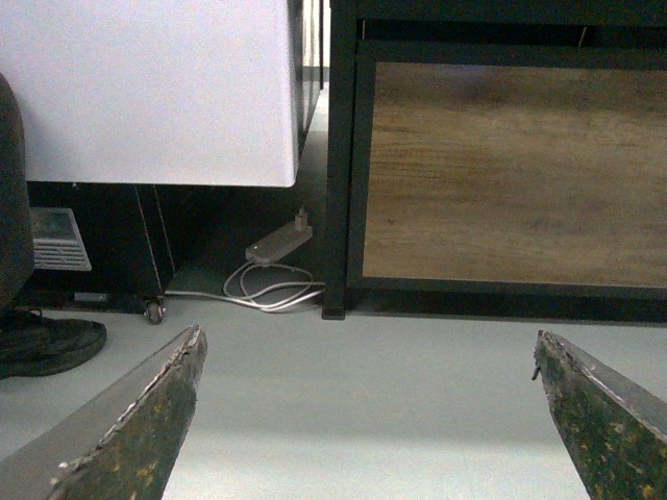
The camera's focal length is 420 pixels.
Operator: Using depth, how far is the spot at (326,294) from the spot at (120,461)? Use inches.
Robot: 31.7 in
Operator: Using depth, how far is the spot at (495,274) from the spot at (635,102)? Use inches.
Robot: 14.6 in
Operator: Using depth, how far is the spot at (611,94) from the spot at (606,441)? Use inches.
Robot: 29.7 in
Operator: What distance is the spot at (612,427) from the camera at? Use inches.
Robot: 3.0 in
Operator: please estimate depth for the spot at (326,294)
Use inches.
Robot: 34.2 in
Operator: Which is the closer of the two, the spot at (611,94) or the spot at (495,274)?
Robot: the spot at (611,94)
Operator: At what distance from the camera does the spot at (120,461) appear? Use inches.
Robot: 2.6 in
